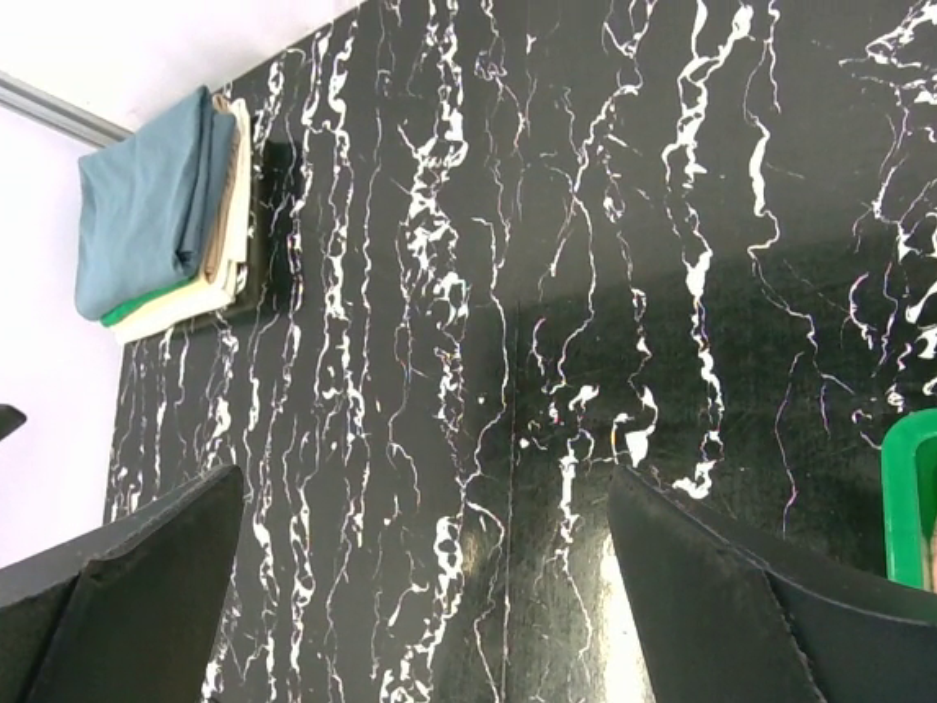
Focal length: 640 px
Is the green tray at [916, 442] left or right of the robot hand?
From what I can see, right.
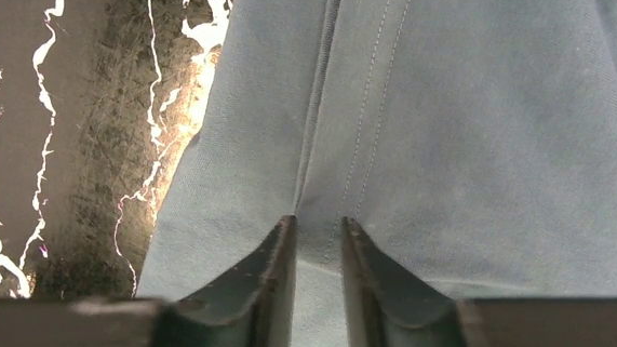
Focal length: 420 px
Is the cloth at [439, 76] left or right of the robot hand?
From what I can see, right.
